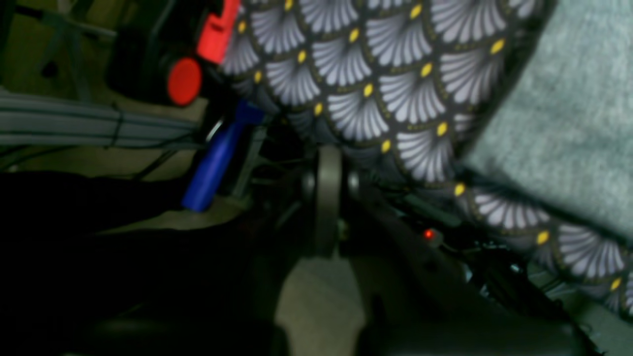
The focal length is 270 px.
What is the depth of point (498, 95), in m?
0.119
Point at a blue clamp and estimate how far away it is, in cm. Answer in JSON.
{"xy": [218, 157], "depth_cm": 21.9}
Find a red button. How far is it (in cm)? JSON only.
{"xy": [183, 80], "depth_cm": 13.1}
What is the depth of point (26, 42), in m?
1.186
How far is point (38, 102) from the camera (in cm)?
35.2
